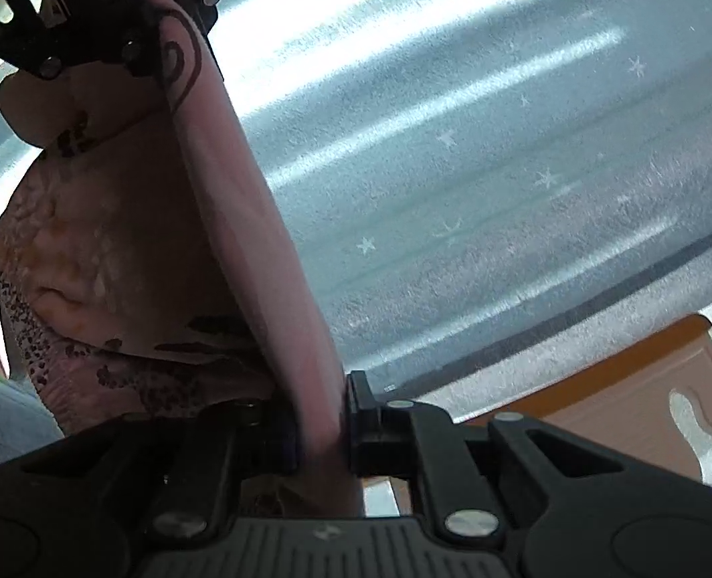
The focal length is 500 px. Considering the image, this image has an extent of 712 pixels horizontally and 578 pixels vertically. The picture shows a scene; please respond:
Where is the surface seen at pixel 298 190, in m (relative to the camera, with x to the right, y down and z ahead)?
(-0.061, -0.105, 0.524)

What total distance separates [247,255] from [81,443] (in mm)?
45

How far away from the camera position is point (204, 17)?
0.351 ft

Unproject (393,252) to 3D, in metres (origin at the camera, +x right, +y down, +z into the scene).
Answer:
(0.036, -0.036, 0.490)

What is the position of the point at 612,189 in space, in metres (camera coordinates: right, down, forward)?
(0.257, -0.097, 0.446)

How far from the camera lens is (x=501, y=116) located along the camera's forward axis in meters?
0.49

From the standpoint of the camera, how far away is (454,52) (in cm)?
48.6

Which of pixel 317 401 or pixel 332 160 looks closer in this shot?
pixel 317 401

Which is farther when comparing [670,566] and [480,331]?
[480,331]

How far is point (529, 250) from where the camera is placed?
0.45 meters

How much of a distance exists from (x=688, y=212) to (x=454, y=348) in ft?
0.94

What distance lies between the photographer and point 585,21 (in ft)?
1.52

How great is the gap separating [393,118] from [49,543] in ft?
1.67

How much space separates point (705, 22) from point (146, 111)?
0.66 meters

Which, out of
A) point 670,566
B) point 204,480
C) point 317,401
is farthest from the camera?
point 317,401

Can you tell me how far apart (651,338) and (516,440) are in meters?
0.47

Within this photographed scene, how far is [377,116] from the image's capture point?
506mm

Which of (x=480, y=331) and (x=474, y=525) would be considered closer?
(x=474, y=525)

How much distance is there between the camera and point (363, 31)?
1.605 ft

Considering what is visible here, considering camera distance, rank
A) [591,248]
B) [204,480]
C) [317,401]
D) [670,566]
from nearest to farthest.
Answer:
[670,566] < [204,480] < [317,401] < [591,248]

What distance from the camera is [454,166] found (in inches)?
19.87

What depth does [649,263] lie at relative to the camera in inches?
17.20

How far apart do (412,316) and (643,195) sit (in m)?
0.27
